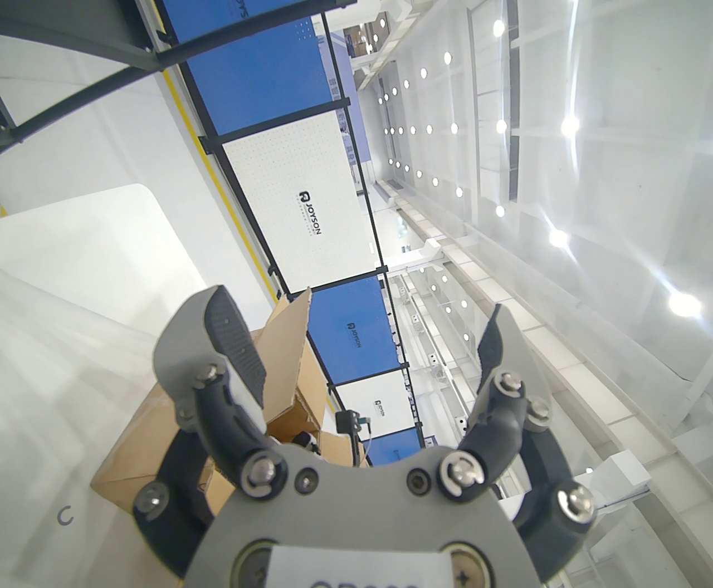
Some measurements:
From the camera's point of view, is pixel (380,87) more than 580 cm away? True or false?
true
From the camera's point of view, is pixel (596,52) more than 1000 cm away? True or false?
false
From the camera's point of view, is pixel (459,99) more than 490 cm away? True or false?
true
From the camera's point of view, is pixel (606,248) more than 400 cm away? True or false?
true
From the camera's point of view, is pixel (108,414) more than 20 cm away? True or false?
true
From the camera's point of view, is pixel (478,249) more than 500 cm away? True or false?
true
